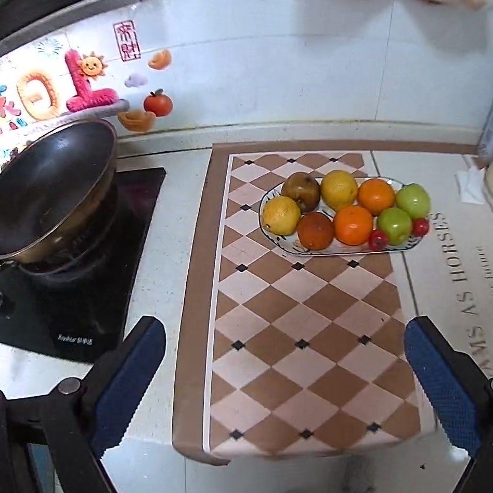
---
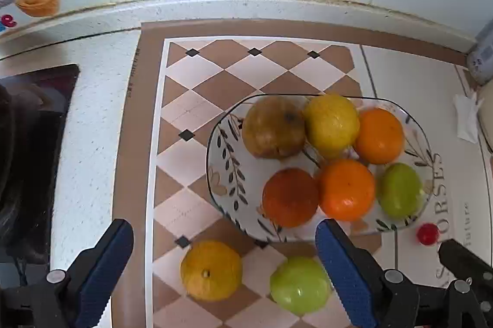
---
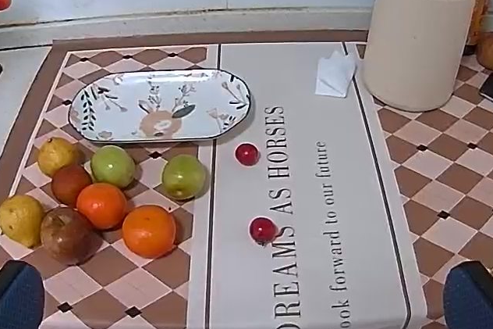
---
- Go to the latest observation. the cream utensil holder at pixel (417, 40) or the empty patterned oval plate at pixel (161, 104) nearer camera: The cream utensil holder.
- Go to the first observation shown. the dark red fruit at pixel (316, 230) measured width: 5.3 cm.
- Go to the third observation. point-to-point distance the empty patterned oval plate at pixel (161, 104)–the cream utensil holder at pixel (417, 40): 39.7 cm.
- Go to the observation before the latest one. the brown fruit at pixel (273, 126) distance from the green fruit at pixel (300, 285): 14.5 cm.
